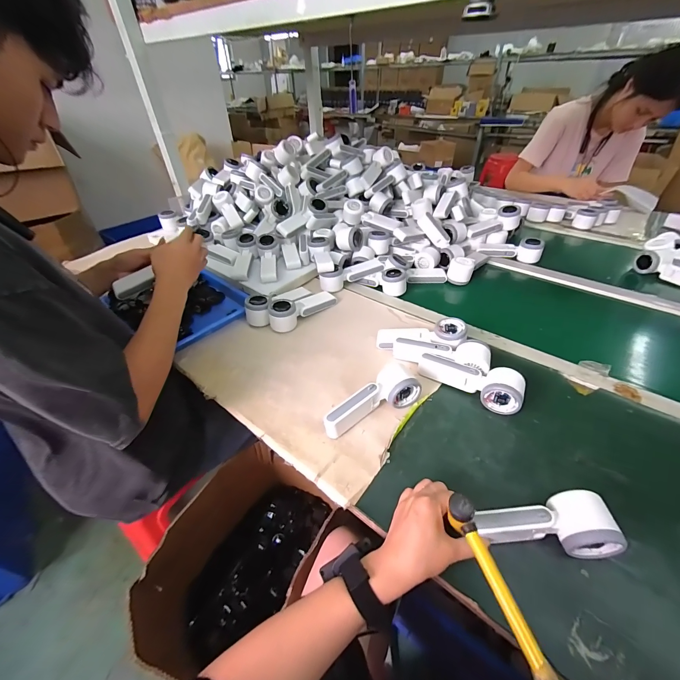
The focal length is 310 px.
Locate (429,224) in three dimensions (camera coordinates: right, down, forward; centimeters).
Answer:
(24.8, -31.9, 86.0)

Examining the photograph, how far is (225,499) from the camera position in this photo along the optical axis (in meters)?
0.786

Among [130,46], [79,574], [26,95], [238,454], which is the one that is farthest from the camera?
[79,574]

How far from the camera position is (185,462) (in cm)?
62.3

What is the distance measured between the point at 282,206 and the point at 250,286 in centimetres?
28.8

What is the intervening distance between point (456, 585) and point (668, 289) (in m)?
0.897

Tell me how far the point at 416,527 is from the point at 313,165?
1.036 m

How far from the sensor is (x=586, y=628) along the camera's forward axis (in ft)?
1.010

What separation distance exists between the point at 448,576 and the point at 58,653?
1.138m

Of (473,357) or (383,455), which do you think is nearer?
(383,455)

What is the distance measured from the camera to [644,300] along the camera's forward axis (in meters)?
0.701

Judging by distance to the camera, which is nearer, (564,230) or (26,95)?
(26,95)

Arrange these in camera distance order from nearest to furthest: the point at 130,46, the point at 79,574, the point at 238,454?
the point at 238,454
the point at 130,46
the point at 79,574

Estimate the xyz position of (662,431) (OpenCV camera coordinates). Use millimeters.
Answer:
(471, 134, 455)

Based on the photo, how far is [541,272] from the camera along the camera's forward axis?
2.743 ft

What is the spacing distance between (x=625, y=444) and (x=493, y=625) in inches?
12.74

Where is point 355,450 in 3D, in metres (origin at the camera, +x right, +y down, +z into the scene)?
(0.023, 0.162, 0.458)

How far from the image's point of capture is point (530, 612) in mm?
319

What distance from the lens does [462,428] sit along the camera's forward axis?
478 mm

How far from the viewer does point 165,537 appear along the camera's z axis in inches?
24.79

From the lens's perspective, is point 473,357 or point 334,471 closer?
point 334,471

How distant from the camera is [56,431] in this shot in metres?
0.499

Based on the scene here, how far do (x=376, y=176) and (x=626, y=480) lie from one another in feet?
3.066
